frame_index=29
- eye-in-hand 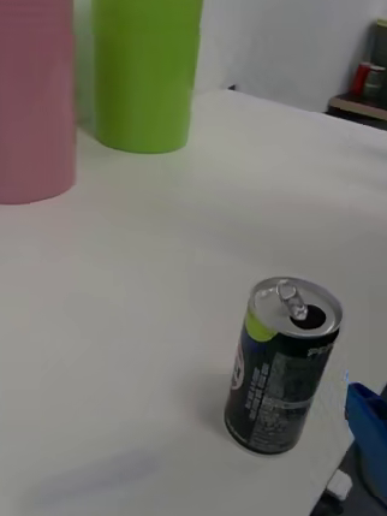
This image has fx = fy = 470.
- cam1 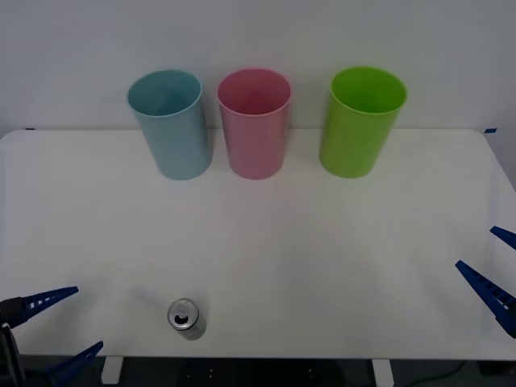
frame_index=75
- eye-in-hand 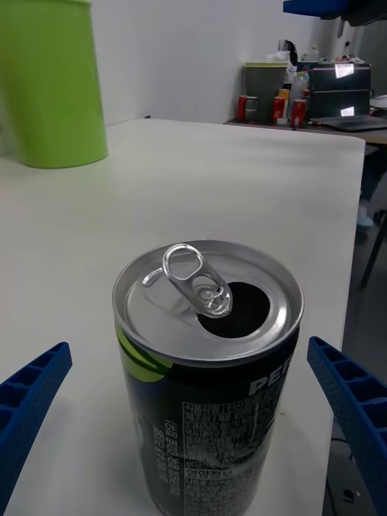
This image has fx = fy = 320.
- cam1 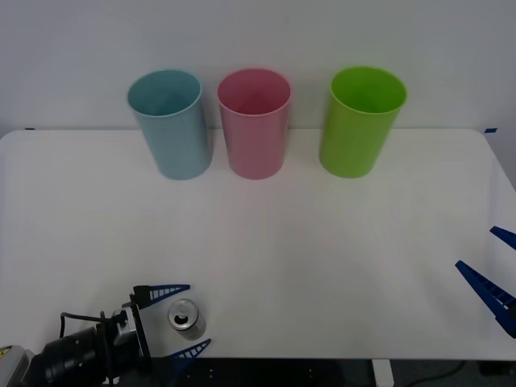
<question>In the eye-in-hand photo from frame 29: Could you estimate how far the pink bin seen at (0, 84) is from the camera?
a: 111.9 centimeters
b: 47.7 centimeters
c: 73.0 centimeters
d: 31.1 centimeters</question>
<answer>b</answer>
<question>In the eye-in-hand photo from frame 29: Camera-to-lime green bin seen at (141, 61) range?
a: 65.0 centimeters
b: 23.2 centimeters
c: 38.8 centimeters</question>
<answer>a</answer>
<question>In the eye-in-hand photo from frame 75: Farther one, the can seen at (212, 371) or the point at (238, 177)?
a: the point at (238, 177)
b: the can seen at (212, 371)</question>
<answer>a</answer>
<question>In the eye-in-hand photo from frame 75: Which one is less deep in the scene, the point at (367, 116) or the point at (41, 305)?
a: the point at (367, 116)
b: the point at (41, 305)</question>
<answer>b</answer>
